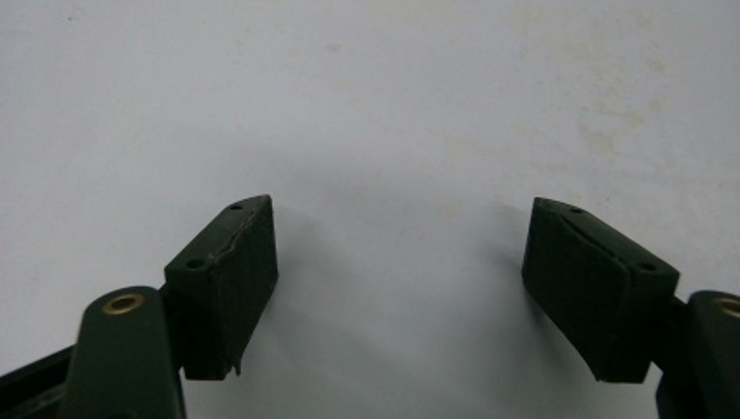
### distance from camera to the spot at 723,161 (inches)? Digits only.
5.1

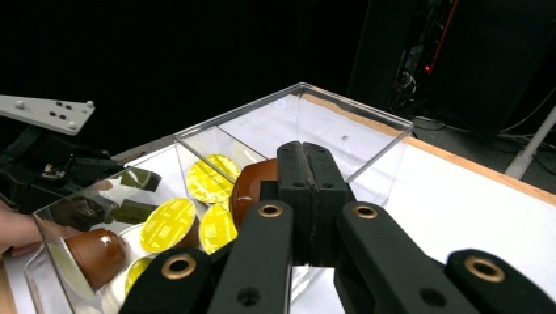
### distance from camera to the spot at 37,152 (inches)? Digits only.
9.1

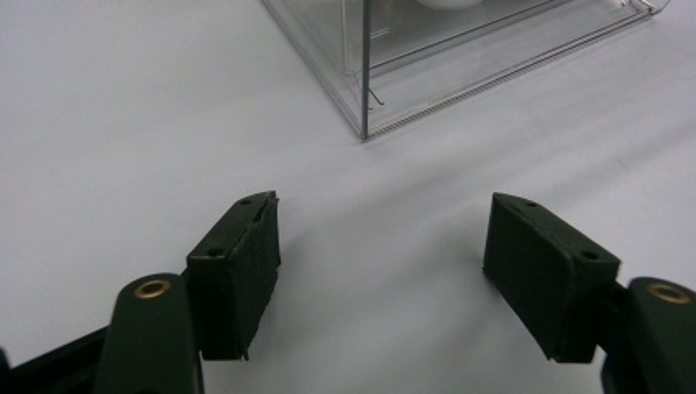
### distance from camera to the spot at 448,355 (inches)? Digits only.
3.8

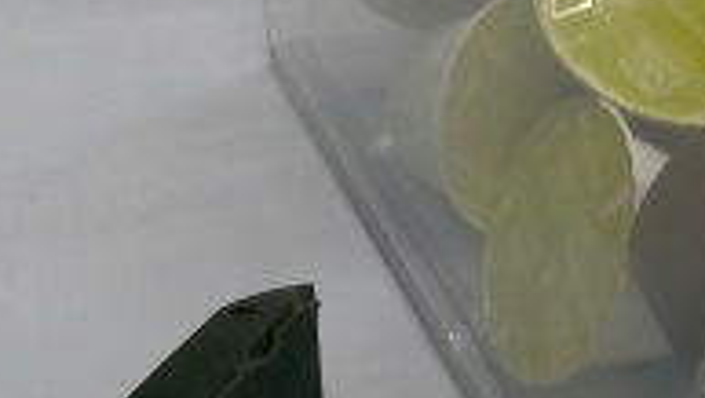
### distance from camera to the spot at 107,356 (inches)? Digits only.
6.8

